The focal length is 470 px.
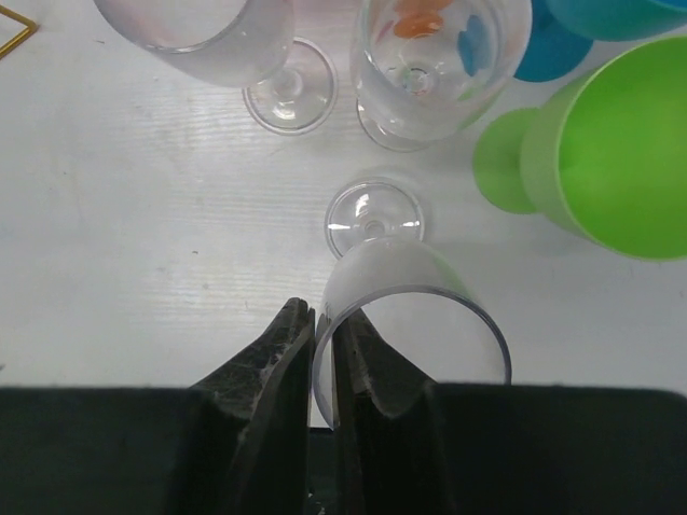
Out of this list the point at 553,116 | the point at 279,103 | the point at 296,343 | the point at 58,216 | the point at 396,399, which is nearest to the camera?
the point at 396,399

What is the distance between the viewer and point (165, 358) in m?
0.377

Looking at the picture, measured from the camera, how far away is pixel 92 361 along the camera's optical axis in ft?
1.247

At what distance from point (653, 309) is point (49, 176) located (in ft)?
1.556

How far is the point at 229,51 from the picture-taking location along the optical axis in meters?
0.145

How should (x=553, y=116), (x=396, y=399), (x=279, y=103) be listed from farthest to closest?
(x=279, y=103), (x=553, y=116), (x=396, y=399)

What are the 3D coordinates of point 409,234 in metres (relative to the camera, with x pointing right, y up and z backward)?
(0.049, 0.017, -0.352)

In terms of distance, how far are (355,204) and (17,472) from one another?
325mm

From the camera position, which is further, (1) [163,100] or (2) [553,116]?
(1) [163,100]

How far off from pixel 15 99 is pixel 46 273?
136mm

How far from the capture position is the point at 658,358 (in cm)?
35.9

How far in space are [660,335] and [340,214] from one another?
259 millimetres

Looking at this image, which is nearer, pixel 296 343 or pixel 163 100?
pixel 296 343

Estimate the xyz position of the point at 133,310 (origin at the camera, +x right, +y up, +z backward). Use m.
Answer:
(-0.170, -0.043, -0.371)

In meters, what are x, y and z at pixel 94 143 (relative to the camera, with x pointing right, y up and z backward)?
(-0.191, 0.087, -0.349)

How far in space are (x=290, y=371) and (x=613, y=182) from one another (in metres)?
0.219

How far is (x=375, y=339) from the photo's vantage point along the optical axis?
4.23 inches

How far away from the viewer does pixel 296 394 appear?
3.86 inches

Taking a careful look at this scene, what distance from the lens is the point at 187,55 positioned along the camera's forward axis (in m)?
0.137

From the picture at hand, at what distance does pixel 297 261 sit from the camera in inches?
14.10

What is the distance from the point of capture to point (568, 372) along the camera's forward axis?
364mm

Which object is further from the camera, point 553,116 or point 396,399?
point 553,116

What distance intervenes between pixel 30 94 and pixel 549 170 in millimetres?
369
